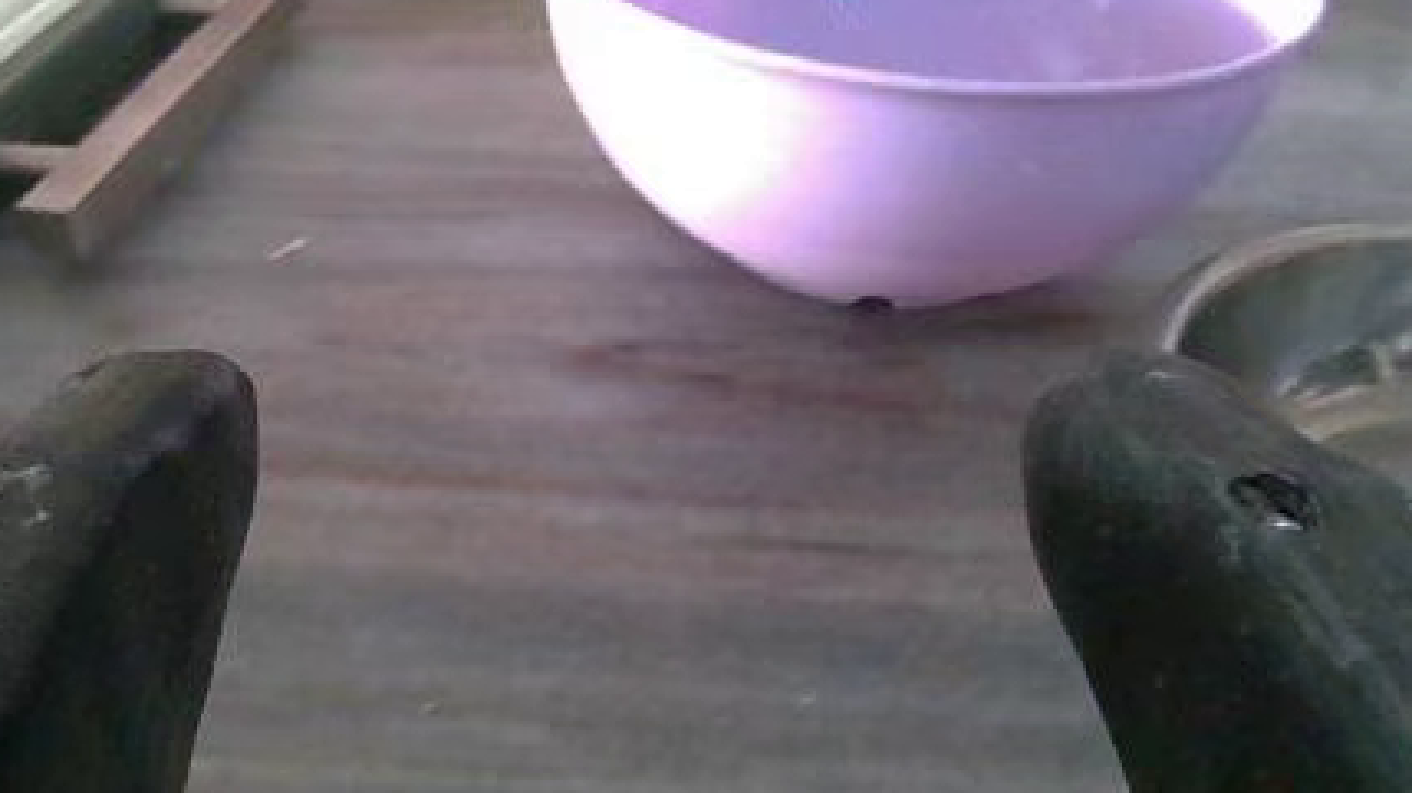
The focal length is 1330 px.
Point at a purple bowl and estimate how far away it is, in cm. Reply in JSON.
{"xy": [929, 54], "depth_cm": 28.7}
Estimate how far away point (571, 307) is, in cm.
24.8
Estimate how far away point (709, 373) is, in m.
0.232
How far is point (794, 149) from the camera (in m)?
0.202
